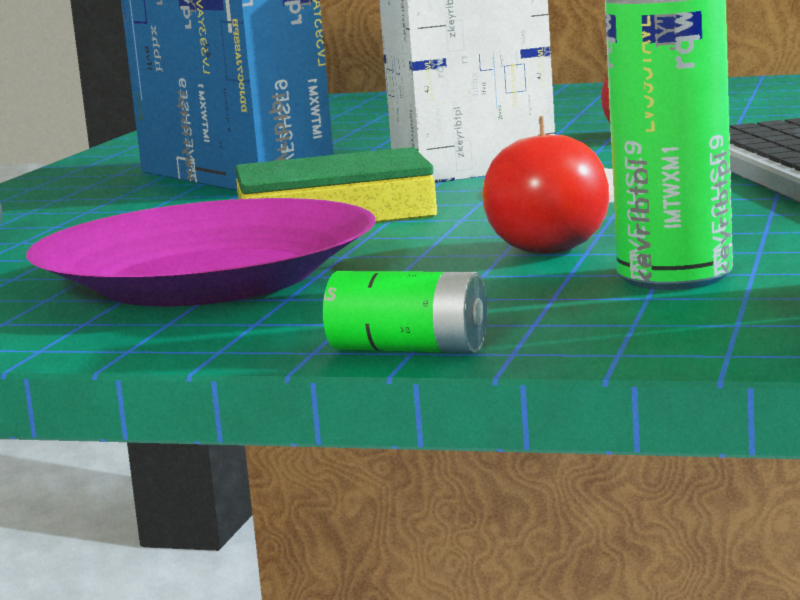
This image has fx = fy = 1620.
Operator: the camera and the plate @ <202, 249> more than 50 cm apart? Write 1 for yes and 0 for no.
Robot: 1
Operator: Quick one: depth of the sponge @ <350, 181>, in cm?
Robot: 91.6
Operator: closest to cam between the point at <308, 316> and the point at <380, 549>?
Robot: point at <308, 316>
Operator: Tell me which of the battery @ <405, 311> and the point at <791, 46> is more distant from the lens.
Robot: point at <791, 46>
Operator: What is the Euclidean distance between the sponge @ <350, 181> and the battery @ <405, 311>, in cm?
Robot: 27.6
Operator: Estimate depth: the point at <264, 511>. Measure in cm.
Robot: 165.8
